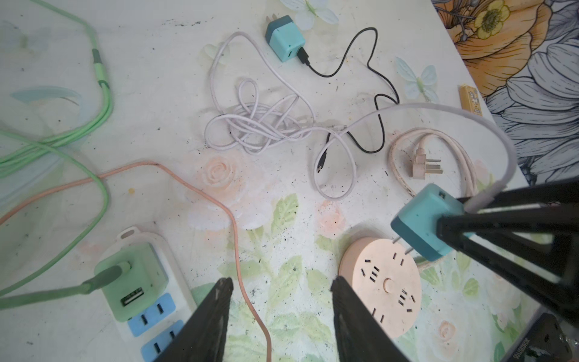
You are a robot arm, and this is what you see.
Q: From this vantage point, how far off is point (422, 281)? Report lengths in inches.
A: about 11 inches
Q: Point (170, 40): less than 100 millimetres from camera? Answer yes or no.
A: no
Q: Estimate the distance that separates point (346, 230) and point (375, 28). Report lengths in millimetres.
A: about 357 millimetres
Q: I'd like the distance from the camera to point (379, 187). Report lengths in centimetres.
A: about 31 centimetres
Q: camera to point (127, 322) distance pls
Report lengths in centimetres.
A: about 16 centimetres
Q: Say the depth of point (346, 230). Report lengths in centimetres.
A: about 27 centimetres
